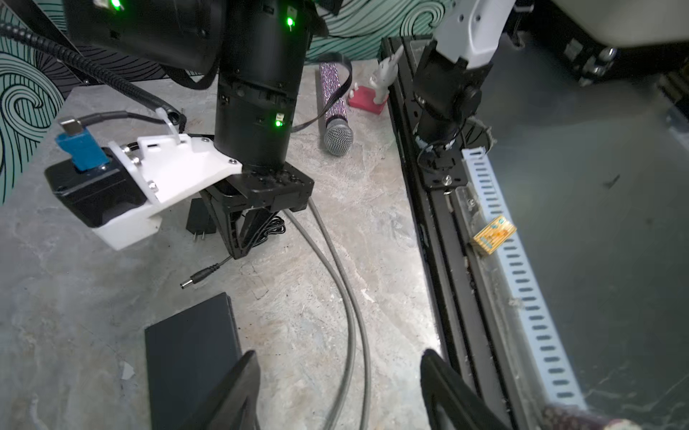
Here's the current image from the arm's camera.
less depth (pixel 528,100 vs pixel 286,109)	pixel 286,109
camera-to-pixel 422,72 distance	32.8 cm
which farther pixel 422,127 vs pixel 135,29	pixel 422,127
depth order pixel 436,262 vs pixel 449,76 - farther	pixel 436,262
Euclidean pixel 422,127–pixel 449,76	10.5 cm
